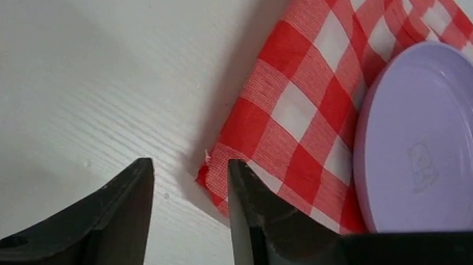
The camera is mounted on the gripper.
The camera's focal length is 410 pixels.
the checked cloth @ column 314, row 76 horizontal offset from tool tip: Right: 7.1 centimeters
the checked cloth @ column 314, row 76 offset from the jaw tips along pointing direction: 10.5 centimeters
